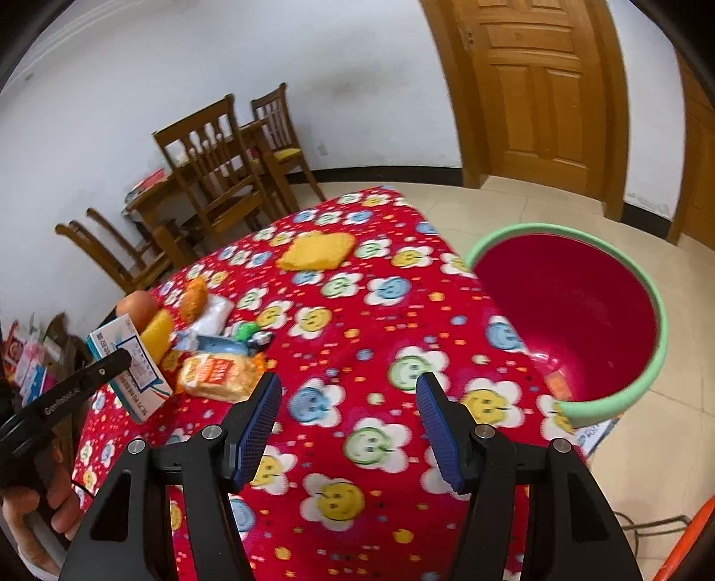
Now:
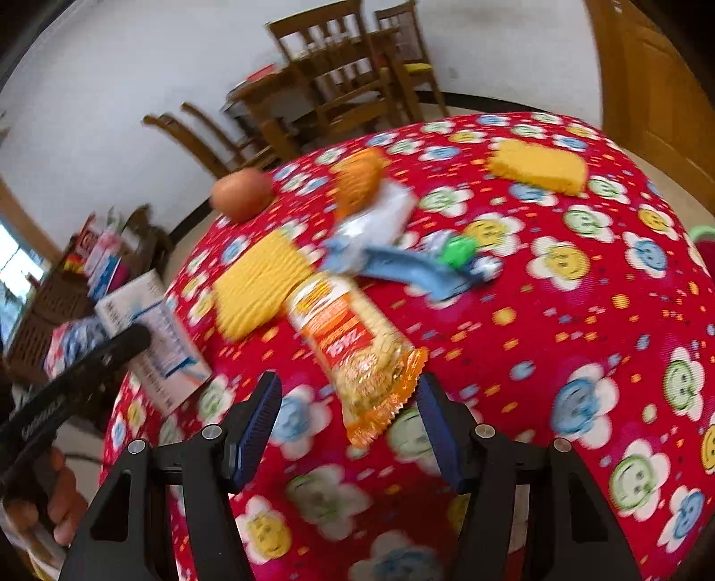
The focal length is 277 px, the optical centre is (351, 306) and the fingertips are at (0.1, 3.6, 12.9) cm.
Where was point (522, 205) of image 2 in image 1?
[296, 289]
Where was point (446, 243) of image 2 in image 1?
[238, 329]
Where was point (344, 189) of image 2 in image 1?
[183, 310]
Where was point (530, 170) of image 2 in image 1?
[306, 259]
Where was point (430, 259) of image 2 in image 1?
[232, 339]
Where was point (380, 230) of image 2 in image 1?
[208, 328]
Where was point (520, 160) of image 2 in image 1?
[300, 254]
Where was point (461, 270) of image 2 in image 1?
[246, 342]
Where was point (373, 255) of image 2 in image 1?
[203, 341]
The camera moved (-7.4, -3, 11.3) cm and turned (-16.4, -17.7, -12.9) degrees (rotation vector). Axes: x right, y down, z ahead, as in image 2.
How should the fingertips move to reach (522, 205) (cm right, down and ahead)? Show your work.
In image 1: (296, 289)
Lens distortion: too large to triangulate
Depth by eye ≈ 15.5 cm
Right of the camera ≈ 11.8 cm
Down from the camera ≈ -6.9 cm
From the fingertips = (right, down, depth) - fingertips = (11.8, -6.9, 15.5) - (0.1, 3.6, 12.9) = (11.7, -10.5, 2.6) cm
Between the fingers? no
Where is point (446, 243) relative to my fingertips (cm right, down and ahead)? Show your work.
In image 1: (238, 329)
Lens distortion: too large to triangulate
Depth by eye ≈ 14.2 cm
Right of the camera ≈ 5.2 cm
Down from the camera ≈ -3.4 cm
From the fingertips = (right, down, depth) - fingertips = (5.2, -3.4, 14.2) - (0.1, 3.6, 12.9) = (5.1, -7.0, 1.3) cm
Between the fingers? no
